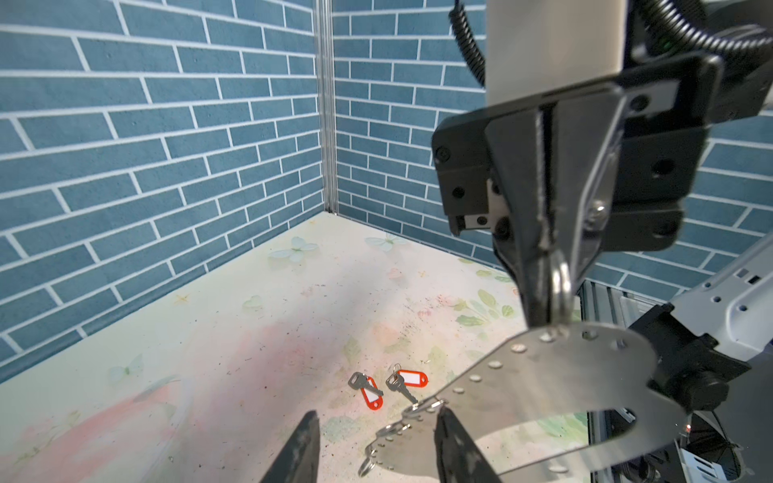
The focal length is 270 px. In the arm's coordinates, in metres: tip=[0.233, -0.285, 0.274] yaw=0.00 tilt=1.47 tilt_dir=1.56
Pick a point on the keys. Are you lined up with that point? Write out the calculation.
Keys: pixel (367, 391)
Where the gripper would land if lowered straight down: below the picture
Offset right in the picture ≈ 0.007 m
Offset up in the picture ≈ 0.186 m
Picture right, in the arm's axes = (cos(yaw), sin(yaw)) = (cos(0.00), sin(0.00)) = (1.000, 0.000)
Picture up, in the arm's axes = (-sin(yaw), cos(yaw)) = (0.000, 1.000)
Move = offset right * picture right + offset up * picture up = 0.007 * (1.000, 0.000) + 0.186 * (0.000, 1.000) = (0.007, 0.186) m
New position = tip + move = (0.233, -0.285) + (0.007, 0.186) = (0.240, -0.099) m
Length of the move = sqrt(0.007^2 + 0.186^2) = 0.186 m
Lined up (within 0.02 m)? 0.186 >= 0.02, so no
